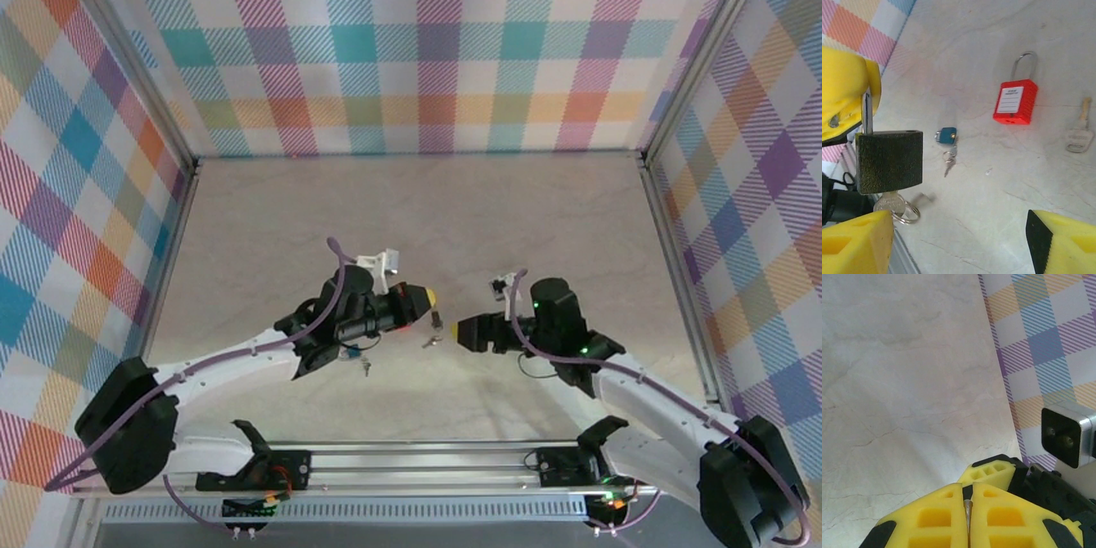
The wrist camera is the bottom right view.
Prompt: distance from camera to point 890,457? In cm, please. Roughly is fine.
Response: 28

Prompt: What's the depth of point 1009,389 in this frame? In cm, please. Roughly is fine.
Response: 71

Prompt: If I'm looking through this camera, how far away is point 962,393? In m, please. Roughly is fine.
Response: 0.44

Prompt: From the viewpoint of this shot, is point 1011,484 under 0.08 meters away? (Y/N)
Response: N

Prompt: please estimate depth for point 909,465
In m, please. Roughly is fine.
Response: 0.30

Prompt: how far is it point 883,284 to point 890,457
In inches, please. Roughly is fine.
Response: 10

